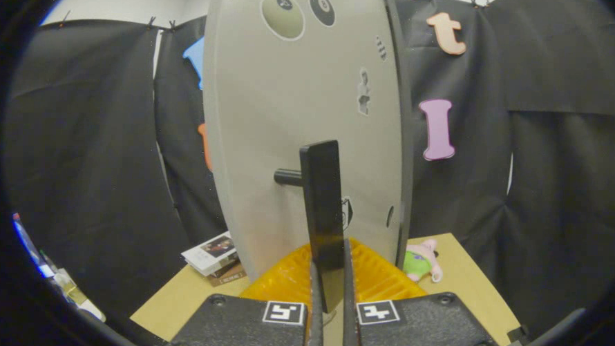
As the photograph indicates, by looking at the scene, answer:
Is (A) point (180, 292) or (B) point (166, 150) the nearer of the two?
(A) point (180, 292)

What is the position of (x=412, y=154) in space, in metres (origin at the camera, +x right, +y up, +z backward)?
(0.195, 0.039, -0.391)

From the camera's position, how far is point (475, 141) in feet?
2.743

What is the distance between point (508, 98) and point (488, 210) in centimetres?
67.8

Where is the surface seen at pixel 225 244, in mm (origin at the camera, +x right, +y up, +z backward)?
(-325, -322, -812)

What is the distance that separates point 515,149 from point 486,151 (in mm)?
175

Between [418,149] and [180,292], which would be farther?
[418,149]

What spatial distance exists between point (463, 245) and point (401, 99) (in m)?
1.134

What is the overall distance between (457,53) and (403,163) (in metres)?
0.866

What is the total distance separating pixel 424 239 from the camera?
2.901ft

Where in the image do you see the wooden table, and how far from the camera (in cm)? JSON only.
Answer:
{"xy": [473, 289], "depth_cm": 47.9}

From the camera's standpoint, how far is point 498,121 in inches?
30.19

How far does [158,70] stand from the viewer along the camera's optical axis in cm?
95.8

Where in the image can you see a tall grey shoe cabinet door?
(294,130)

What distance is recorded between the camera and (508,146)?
0.776 metres

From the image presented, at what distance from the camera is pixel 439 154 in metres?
0.885

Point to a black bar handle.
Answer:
(321, 206)

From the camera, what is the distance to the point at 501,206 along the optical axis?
86.0 centimetres

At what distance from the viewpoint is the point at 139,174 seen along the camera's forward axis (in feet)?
2.979

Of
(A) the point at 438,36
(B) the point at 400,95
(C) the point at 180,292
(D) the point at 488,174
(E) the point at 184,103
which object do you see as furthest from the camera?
(E) the point at 184,103
